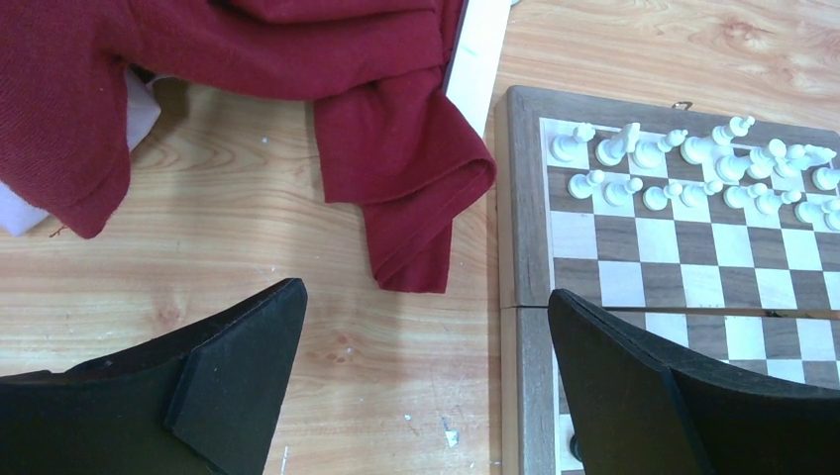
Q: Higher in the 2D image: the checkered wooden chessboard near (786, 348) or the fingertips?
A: The fingertips
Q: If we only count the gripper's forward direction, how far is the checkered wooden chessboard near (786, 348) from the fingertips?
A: 5.0 cm
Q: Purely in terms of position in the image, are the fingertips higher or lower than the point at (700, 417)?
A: Higher
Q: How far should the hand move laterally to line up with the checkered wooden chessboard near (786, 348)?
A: Right 24.0 cm
